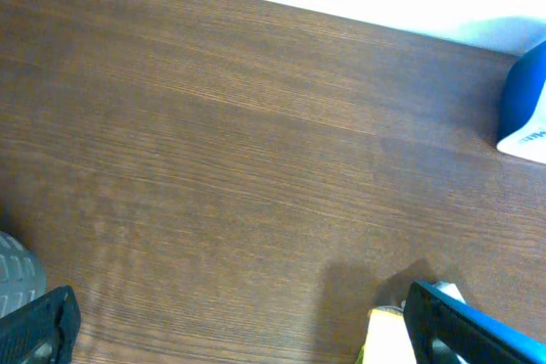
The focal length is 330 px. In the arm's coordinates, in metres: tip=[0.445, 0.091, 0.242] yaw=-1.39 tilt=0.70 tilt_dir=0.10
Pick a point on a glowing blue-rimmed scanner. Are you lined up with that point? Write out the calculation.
Glowing blue-rimmed scanner: at (535, 106)
Going straight down, the gripper lands at: (226, 276)
Gap right in the picture ≈ 0.317 m
Gap up in the picture ≈ 0.175 m
Picture right, in the arm's axes = (cos(yaw), sin(yaw)) = (cos(-1.39), sin(-1.39)) = (0.180, -0.984)
Picture up, in the arm's axes = (-sin(yaw), cos(yaw)) = (0.984, 0.180)
Move = gap right × picture right + gap up × picture up = 0.317 × (0.180, -0.984) + 0.175 × (0.984, 0.180) = (0.229, -0.280) m
Target = tip + move = (0.445, 0.091) + (0.229, -0.280) = (0.674, -0.189) m
Distance to move = √(0.229² + (-0.280)²) = 0.362 m
Lined up (within 0.02 m)? 0.362 ≥ 0.02, so no
